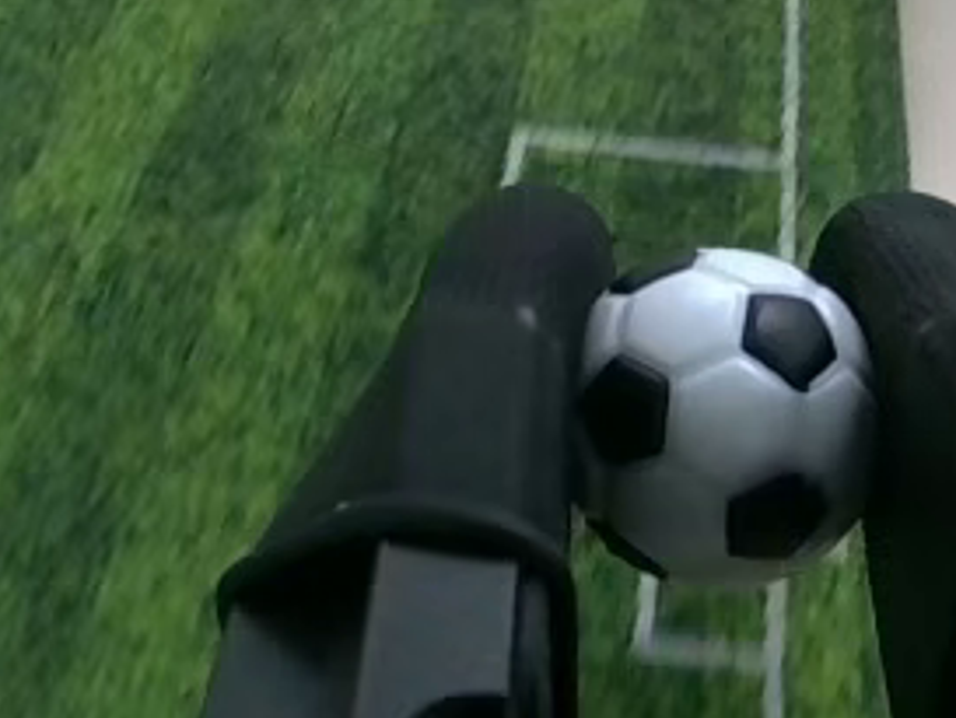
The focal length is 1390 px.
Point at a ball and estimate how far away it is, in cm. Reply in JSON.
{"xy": [723, 404], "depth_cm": 8.3}
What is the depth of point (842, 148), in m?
0.157
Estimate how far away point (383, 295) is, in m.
0.142
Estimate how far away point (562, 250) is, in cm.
9.0
